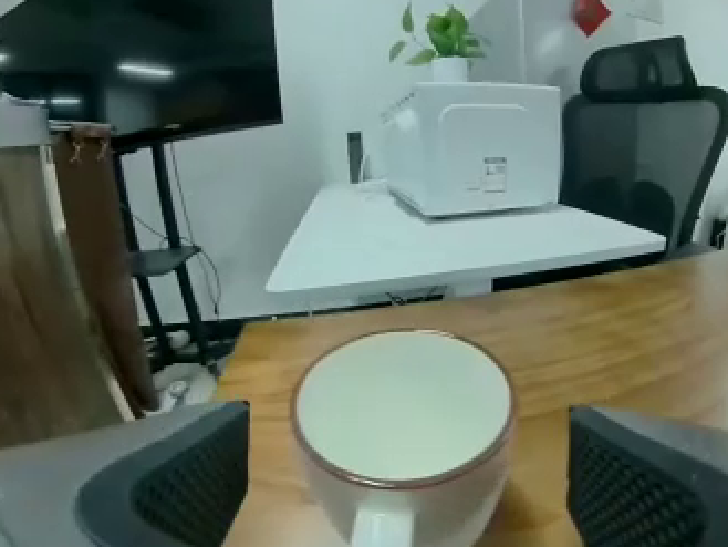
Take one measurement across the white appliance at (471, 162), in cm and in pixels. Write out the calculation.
Real size ≈ 23.7 cm
Endpoints: (471, 83), (471, 211)
Size in pixels = 211 - 83 = 128 px
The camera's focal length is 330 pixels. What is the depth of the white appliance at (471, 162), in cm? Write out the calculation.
Depth = focal length * real size / size in pixels = 330 * 23.7 / 128 = 61.1 cm
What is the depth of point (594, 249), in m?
0.439
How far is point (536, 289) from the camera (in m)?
0.375
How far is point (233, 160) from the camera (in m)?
1.394
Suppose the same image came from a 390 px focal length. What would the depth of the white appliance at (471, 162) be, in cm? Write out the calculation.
Depth = focal length * real size / size in pixels = 390 * 23.7 / 128 = 72.2 cm
